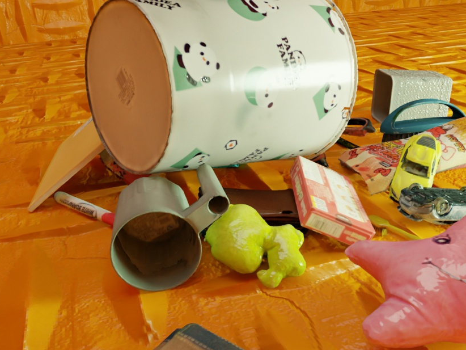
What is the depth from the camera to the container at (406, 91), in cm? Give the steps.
Opposite edges: (372, 96), (450, 96)
Physical size across the line of sight ≈ 13.9 cm
Size in the image = 450 − 372 = 78 px
Focal length ≈ 520 px
Distance = focal length × physical size ÷ size in the image = 520 × 13.9 ÷ 78 = 92.7 cm
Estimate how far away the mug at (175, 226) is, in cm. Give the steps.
Opposite edges: (156, 176), (156, 291)
Physical size across the line of sight ≈ 11.5 cm
Size in the image = 291 − 176 = 115 px
Distance = focal length × physical size ÷ size in the image = 520 × 11.5 ÷ 115 = 52.0 cm
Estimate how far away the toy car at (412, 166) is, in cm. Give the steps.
Opposite edges: (422, 132), (398, 201)
Physical size across the line of sight ≈ 9.0 cm
Size in the image = √((422 − 398)² + (201 − 132)²) = 73 px
Distance = focal length × physical size ÷ size in the image = 520 × 9.0 ÷ 73 = 64.1 cm
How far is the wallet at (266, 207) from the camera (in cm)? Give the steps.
Opposite edges: (223, 188), (306, 231)
Physical size across the line of sight ≈ 10.8 cm
Size in the image = √((306 − 223)² + (231 − 188)²) = 93 px
Distance = focal length × physical size ÷ size in the image = 520 × 10.8 ÷ 93 = 60.4 cm
